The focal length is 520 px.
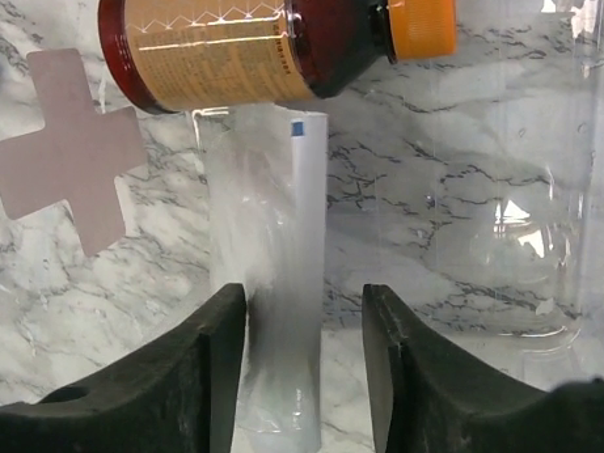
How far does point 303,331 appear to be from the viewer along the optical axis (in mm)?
133

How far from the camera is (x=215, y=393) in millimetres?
102

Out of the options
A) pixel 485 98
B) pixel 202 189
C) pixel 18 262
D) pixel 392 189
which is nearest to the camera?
pixel 485 98

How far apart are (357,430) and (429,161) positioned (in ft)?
0.46

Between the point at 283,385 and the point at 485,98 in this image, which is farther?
the point at 485,98

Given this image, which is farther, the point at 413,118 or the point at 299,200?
the point at 413,118

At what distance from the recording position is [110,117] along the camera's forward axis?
0.16 m

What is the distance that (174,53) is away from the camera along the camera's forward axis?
14.5 centimetres

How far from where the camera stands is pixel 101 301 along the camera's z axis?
26.3cm

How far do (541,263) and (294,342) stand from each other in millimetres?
104

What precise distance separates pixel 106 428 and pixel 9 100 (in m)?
0.22

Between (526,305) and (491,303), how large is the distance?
0.041 feet

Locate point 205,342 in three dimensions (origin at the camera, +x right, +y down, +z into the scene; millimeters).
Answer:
(-18, 22, 99)

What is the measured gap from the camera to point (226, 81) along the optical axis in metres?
0.15

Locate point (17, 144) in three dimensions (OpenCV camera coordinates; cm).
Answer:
(-6.9, -2.0, 12.8)

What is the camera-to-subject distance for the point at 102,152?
0.16 meters

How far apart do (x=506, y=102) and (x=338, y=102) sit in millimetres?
57

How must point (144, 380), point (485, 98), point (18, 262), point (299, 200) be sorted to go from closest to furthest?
1. point (144, 380)
2. point (299, 200)
3. point (485, 98)
4. point (18, 262)

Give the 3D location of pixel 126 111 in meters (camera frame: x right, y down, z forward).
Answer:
(-0.055, -0.036, 0.165)

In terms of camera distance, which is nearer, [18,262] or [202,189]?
[202,189]

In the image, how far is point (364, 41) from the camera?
138 mm

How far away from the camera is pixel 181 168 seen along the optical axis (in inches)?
8.47

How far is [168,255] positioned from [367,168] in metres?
0.10
